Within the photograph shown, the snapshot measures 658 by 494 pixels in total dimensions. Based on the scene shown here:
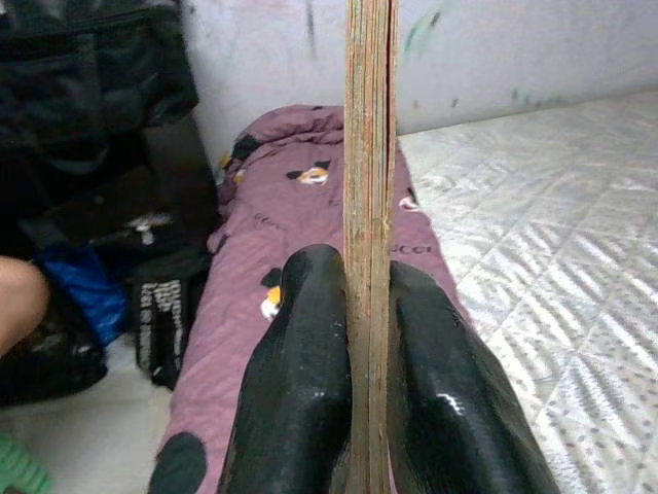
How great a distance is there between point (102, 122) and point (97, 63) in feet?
0.372

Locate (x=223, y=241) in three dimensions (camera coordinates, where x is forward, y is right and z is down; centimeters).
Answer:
(90.1, -22.9, -0.9)

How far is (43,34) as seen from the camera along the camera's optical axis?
2.638 ft

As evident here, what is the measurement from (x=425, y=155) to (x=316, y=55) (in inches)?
16.90

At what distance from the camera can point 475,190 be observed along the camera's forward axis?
913mm

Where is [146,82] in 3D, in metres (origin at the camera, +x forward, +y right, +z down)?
(0.863, -0.379, -0.336)

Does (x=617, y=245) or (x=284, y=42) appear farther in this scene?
(x=284, y=42)

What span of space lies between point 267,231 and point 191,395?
15.36 inches

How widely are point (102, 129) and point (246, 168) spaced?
41.3 centimetres

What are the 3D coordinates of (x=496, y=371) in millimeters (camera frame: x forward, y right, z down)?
(64, 26, 19)

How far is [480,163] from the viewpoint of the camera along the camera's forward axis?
102.7 centimetres

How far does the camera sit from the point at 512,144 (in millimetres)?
1092

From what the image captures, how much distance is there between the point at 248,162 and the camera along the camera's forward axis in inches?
47.90

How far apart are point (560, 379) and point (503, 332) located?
0.094 metres

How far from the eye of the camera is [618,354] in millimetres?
509

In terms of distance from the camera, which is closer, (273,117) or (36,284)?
(36,284)

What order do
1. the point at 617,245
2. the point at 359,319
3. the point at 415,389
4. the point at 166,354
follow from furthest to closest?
1. the point at 166,354
2. the point at 617,245
3. the point at 359,319
4. the point at 415,389

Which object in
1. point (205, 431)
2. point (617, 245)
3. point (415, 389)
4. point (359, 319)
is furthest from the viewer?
point (617, 245)

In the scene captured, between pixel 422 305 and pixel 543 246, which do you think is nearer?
pixel 422 305

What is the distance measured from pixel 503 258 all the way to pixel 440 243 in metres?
0.116

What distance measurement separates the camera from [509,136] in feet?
3.755

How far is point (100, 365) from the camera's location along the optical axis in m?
1.173

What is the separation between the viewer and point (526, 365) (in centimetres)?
52.1
